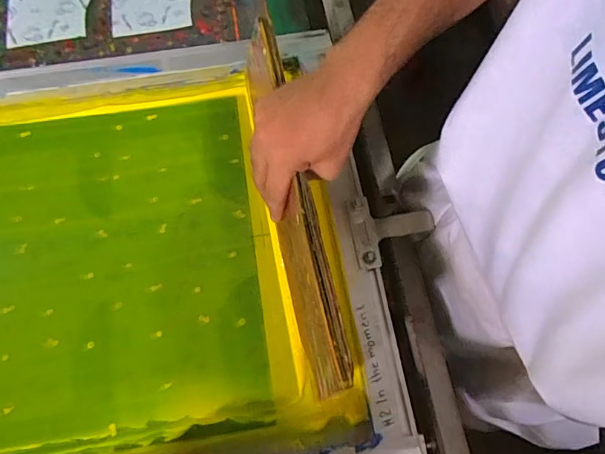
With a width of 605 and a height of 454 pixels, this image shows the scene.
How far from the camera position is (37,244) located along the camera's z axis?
1.718ft

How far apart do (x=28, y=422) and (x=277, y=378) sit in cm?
24.8

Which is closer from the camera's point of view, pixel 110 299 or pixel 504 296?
pixel 504 296

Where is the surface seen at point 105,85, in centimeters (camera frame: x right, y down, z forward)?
(-25.0, -17.9, 58.3)

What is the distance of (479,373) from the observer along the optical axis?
1.635ft

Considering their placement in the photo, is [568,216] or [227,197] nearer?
[568,216]

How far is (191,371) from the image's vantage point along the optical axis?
1.558 ft

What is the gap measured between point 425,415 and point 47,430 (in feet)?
1.22

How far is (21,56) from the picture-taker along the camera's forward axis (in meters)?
0.61

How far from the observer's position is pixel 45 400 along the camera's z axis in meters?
0.46

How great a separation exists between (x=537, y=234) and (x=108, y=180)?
0.46m

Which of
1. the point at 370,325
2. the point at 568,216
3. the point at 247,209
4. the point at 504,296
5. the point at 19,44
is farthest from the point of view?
the point at 19,44

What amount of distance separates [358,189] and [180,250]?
215 mm

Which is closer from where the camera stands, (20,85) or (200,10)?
(20,85)

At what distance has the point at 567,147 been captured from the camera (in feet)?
0.88

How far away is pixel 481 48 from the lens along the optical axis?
70.8cm

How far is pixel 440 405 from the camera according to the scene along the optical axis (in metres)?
0.46

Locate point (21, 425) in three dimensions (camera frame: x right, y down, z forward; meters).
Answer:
(-0.277, 0.195, 0.452)

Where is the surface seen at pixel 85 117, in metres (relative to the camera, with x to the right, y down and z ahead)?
(-0.278, -0.141, 0.588)

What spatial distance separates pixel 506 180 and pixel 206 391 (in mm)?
344

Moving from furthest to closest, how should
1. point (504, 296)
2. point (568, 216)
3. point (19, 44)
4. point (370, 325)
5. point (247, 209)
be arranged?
point (19, 44) → point (247, 209) → point (370, 325) → point (504, 296) → point (568, 216)

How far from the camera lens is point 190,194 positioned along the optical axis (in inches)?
21.53

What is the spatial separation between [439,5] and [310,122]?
0.14m
